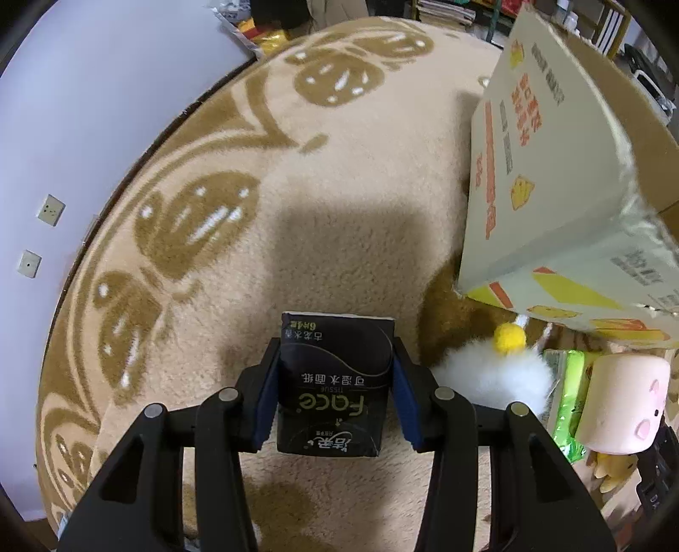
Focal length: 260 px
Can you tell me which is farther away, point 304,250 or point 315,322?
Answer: Point 304,250
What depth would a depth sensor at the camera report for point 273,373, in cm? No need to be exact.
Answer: Roughly 9cm
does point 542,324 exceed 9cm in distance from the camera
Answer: Yes
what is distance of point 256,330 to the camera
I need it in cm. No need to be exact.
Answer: Roughly 13cm
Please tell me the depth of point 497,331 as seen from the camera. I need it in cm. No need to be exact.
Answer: Roughly 10cm
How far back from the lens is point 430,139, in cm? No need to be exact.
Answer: Roughly 16cm
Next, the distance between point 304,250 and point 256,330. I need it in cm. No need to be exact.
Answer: Roughly 5cm
